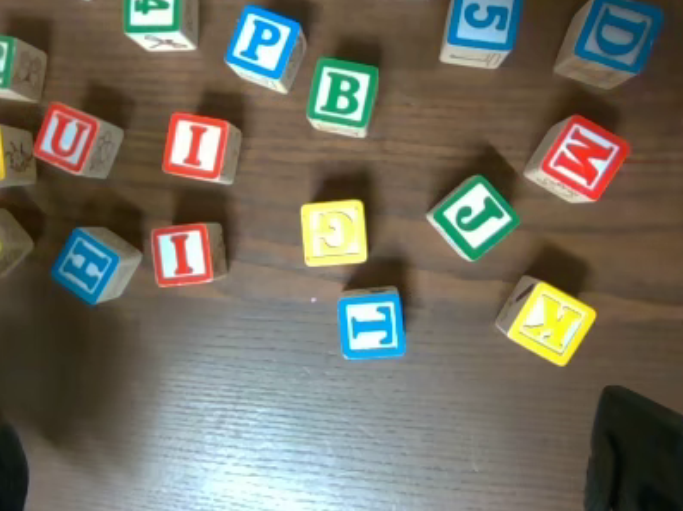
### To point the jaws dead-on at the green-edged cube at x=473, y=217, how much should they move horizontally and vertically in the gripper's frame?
0.084 m right and 0.024 m down

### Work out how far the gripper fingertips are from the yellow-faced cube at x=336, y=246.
0.180 m

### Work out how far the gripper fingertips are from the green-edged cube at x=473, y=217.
0.192 m

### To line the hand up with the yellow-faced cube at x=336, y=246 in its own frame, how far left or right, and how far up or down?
0.021 m right and 0.041 m down

